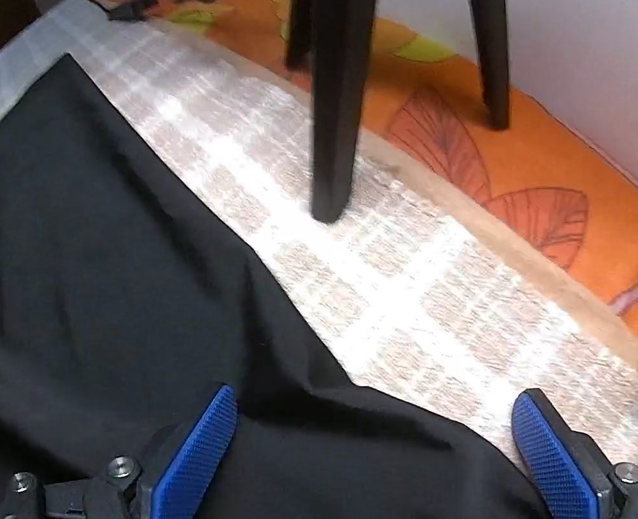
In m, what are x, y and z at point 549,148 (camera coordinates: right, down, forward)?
(0.098, -0.050, 0.146)

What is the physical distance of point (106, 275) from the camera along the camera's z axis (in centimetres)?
12.8

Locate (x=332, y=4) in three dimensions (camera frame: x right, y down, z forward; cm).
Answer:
(0.1, -6.5, 8.6)

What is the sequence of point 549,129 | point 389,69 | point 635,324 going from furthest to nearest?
point 389,69 > point 549,129 > point 635,324

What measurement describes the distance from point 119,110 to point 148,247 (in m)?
0.091

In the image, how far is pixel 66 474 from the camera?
9.4 cm

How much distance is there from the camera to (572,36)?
4.55 inches

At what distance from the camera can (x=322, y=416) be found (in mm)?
99

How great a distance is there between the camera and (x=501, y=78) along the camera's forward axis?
0.134m

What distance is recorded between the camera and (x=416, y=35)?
18.7cm

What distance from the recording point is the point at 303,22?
16.0 cm

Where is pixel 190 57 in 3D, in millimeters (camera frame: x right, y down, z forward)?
(-72, -108, 185)

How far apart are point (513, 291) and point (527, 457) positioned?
5.4 centimetres

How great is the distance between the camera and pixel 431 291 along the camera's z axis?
0.119 m

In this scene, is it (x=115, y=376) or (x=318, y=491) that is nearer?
(x=318, y=491)

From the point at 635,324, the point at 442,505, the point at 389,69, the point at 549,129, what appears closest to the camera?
the point at 442,505

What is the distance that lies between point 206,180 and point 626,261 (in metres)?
0.167

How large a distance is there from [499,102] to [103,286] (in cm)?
17.0

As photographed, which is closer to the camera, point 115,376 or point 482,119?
point 115,376

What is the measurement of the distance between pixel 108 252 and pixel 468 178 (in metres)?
0.138

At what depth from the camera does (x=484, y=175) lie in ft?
0.458

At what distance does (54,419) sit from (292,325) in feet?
0.294

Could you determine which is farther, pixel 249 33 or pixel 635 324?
pixel 249 33
